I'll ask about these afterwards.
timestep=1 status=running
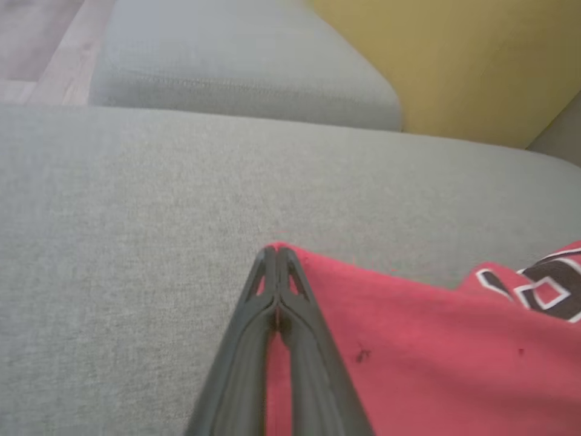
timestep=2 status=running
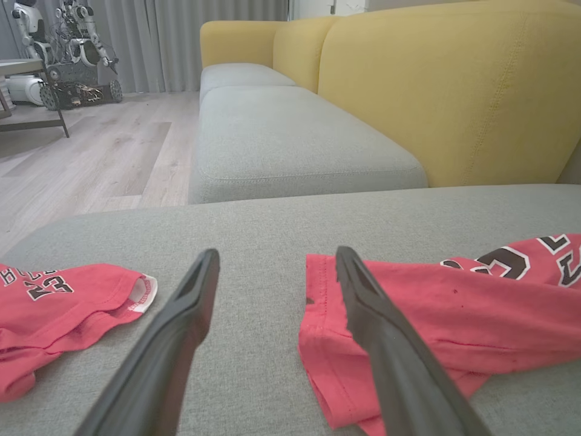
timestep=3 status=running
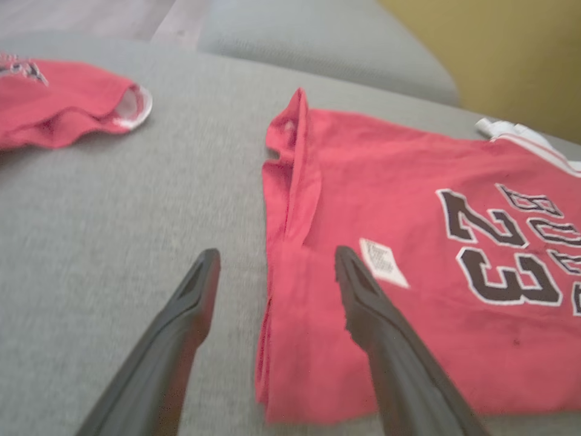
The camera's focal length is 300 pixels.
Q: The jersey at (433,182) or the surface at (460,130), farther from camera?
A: The surface at (460,130)
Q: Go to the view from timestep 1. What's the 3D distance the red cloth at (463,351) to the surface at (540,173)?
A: 42.5 cm
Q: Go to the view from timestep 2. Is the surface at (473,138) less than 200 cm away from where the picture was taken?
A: Yes
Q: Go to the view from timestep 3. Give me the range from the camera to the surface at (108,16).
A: 126.1 cm
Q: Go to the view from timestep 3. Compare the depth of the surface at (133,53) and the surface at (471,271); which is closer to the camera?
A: The surface at (471,271)
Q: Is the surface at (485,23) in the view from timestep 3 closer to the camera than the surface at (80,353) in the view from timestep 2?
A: No
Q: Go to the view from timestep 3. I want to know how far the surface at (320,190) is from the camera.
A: 19.7 cm
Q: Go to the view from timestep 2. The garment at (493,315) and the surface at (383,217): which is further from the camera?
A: The surface at (383,217)
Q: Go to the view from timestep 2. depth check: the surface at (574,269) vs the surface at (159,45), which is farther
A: The surface at (159,45)
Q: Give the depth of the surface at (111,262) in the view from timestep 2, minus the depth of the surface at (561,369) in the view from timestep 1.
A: 18.7 cm
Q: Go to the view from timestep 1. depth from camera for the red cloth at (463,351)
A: 11.8 cm
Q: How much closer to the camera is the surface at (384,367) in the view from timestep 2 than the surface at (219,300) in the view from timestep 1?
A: 8.5 cm
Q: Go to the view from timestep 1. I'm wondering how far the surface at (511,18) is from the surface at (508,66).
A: 7.2 cm
